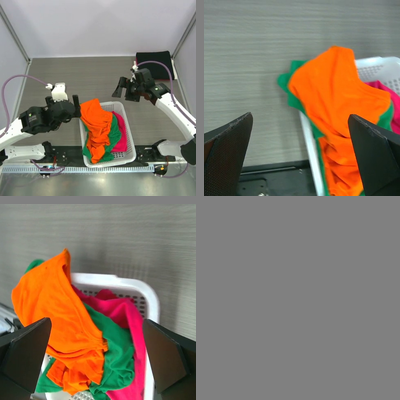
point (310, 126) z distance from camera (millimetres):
308
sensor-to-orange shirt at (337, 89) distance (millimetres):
296
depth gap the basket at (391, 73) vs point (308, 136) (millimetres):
76
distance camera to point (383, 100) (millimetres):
317
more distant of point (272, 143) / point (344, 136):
point (272, 143)
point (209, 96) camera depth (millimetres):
385
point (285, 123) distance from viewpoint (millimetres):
405
